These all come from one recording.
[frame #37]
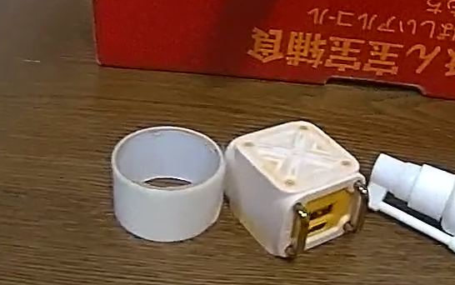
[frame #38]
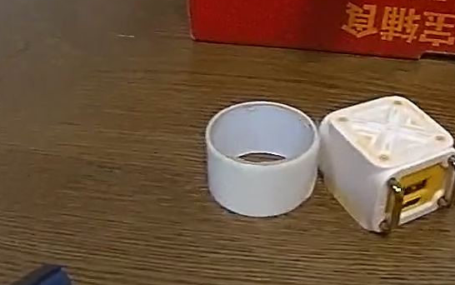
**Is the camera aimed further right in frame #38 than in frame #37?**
no

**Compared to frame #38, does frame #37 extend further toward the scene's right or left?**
right

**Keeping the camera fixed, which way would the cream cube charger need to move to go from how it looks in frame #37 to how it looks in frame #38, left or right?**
right

